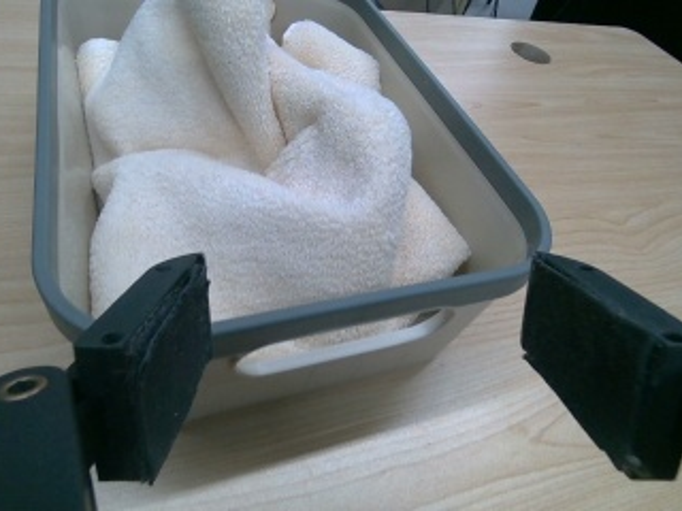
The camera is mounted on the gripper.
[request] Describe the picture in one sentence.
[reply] An open black gripper is in front of a pale plastic bin with a grey rim, which holds crumpled cream towelling on a light wood-grain table.
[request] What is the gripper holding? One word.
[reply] Nothing
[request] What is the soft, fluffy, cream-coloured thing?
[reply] A towel or cloth
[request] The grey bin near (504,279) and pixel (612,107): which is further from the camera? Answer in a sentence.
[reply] Pixel (612,107) is deeper.
